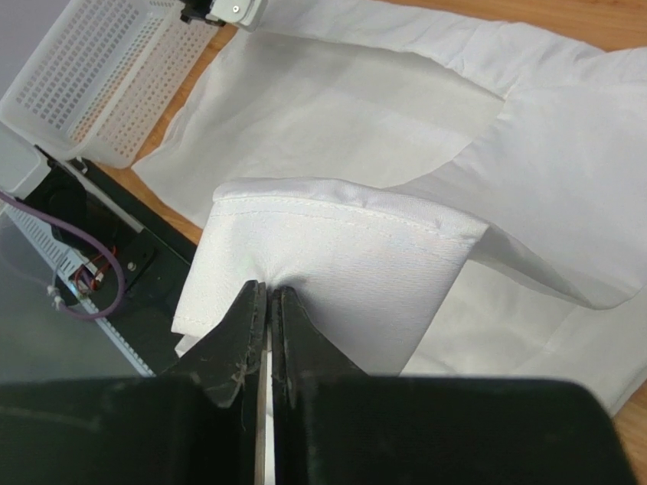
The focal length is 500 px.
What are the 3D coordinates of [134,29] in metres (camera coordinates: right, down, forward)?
(-0.327, -0.369, 0.813)

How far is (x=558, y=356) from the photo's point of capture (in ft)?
1.35

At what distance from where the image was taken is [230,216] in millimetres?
155

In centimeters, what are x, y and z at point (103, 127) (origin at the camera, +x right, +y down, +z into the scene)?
(-28.2, -14.8, 60.2)

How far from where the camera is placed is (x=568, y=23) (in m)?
0.52

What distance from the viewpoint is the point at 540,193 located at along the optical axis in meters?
0.47

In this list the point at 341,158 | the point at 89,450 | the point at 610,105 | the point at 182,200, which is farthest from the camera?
the point at 182,200

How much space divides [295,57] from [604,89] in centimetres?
35.8

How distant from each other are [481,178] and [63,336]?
54.0 centimetres

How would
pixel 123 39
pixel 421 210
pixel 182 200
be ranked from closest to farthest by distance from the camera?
pixel 421 210
pixel 182 200
pixel 123 39

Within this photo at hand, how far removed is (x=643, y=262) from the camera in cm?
41.7

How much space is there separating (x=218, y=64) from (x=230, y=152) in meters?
0.16

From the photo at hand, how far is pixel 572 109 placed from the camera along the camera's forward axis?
0.48 m

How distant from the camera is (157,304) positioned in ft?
1.89

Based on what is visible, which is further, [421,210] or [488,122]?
[488,122]

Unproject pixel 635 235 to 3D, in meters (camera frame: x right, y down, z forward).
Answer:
(0.252, -0.006, 0.426)

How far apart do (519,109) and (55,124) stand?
68.9 centimetres

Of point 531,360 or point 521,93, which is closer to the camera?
point 531,360

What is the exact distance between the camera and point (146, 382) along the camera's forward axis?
0.03 metres

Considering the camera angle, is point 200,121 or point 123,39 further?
point 123,39

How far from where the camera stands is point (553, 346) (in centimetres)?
41.7

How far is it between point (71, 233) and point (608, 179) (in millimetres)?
568

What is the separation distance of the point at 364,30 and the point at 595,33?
251 mm
